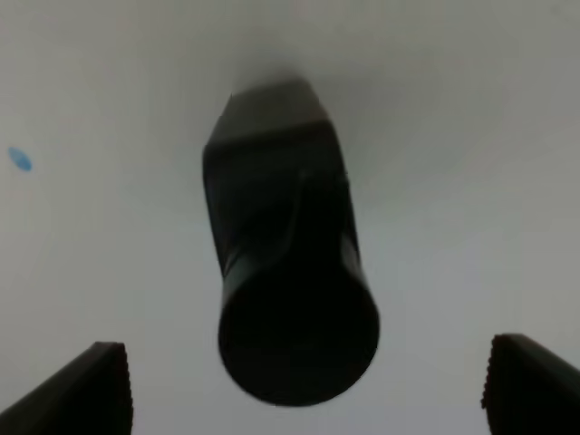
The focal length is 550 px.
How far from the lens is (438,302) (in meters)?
0.257

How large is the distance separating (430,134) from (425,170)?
0.015 meters

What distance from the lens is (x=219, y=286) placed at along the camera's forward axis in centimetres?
25.0

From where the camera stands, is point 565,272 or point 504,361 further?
point 565,272

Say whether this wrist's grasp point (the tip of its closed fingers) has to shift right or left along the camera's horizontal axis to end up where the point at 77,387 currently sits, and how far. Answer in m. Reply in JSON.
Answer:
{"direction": "left", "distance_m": 0.041}

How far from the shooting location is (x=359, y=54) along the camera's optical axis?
0.692 feet

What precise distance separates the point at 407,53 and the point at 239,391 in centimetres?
17.6

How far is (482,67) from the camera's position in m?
0.214

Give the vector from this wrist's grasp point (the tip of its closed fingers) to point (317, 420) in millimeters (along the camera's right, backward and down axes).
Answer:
(8, -159, 72)

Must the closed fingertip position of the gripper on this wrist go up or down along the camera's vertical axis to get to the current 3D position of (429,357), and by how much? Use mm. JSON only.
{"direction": "down", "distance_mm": 36}

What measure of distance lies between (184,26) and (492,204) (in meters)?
0.145

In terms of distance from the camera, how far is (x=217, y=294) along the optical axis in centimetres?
25.2

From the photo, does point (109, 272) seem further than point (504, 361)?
Yes

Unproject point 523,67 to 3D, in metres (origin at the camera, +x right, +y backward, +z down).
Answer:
(0.088, -0.215, -0.060)

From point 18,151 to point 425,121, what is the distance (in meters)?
0.164

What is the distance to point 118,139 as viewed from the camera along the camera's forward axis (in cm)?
22.1

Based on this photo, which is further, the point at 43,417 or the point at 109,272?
the point at 109,272

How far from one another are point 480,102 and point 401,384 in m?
0.141

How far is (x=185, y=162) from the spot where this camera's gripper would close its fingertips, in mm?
124

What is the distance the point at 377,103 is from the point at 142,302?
5.34 inches

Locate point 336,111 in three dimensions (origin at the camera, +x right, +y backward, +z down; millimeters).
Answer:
(16, -219, -44)

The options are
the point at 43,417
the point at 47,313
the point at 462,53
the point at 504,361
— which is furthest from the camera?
the point at 47,313

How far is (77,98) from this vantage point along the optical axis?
215mm

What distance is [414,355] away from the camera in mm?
268

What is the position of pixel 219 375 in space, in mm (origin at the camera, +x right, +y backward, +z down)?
(-37, -269, 75)

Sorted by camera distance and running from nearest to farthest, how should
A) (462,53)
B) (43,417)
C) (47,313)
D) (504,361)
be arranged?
(43,417) < (504,361) < (462,53) < (47,313)

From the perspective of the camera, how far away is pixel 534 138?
22.6 cm
